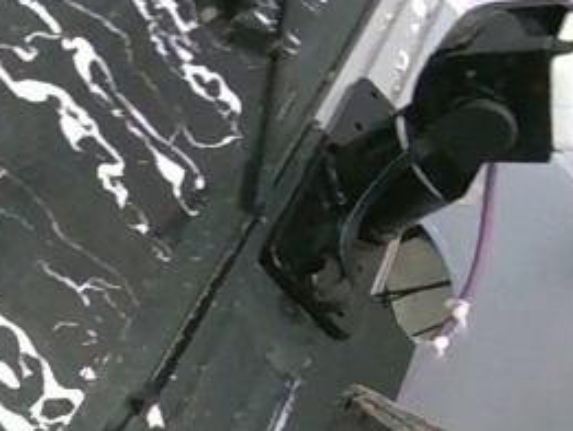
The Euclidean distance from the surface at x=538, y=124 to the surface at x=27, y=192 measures 10.1 inches.
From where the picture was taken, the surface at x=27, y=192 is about 16.9 inches away.
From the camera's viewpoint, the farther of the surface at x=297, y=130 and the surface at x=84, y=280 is the surface at x=297, y=130.
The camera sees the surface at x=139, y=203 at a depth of 18.9 inches.
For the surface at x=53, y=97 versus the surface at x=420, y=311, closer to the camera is the surface at x=53, y=97.
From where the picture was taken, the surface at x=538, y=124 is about 20.2 inches away.
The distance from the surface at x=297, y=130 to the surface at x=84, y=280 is 8.6 inches.
